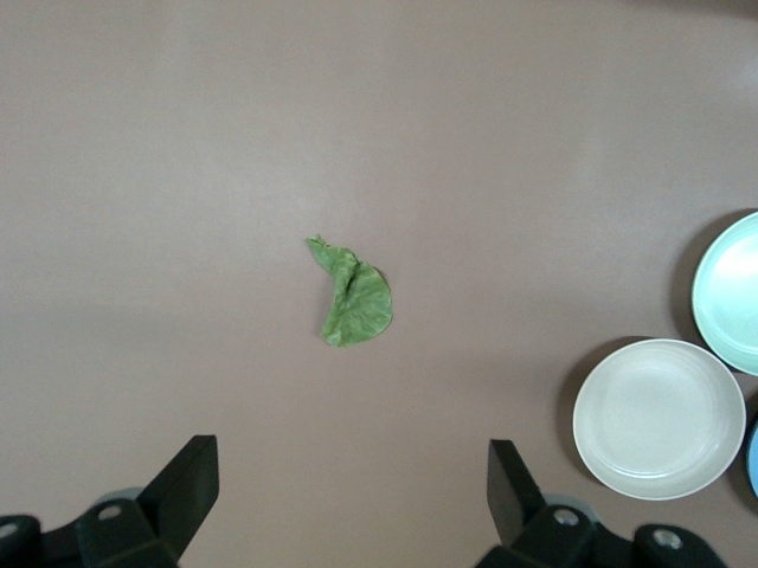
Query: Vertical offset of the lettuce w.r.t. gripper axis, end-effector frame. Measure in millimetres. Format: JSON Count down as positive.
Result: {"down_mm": -10}
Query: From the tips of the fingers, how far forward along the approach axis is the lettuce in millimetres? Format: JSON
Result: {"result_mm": 405}
